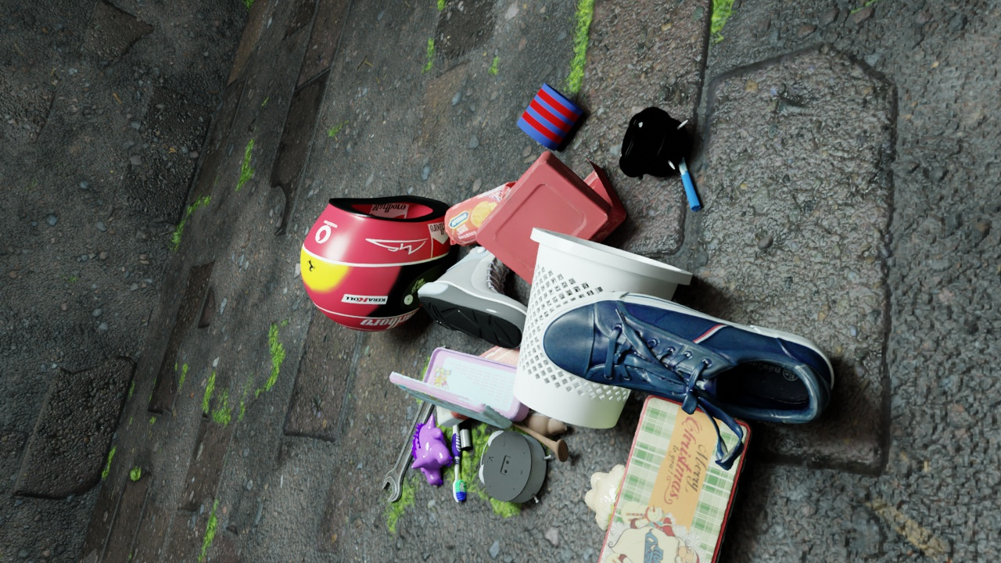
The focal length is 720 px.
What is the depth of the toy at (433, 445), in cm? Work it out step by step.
Edge pixels: (432, 414), (429, 484)
True span: about 10.8 cm
Span in the image = sqrt((432 - 429)^2 + (484 - 414)^2) = 70 px
Distance from the camera = focal length * true span / span in the image = 720 * 10.8 / 70 = 111.1 cm
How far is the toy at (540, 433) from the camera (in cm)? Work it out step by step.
Edge pixels: (515, 423), (565, 461)
True span: about 8.4 cm
Span in the image = sqrt((565 - 515)^2 + (461 - 423)^2) = 63 px
Distance from the camera = focal length * true span / span in the image = 720 * 8.4 / 63 = 96.0 cm
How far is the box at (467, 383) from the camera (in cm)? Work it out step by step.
Edge pixels: (391, 372), (524, 417)
True span: about 19.7 cm
Span in the image = sqrt((524 - 391)^2 + (417 - 372)^2) = 140 px
Distance from the camera = focal length * true span / span in the image = 720 * 19.7 / 140 = 101.3 cm
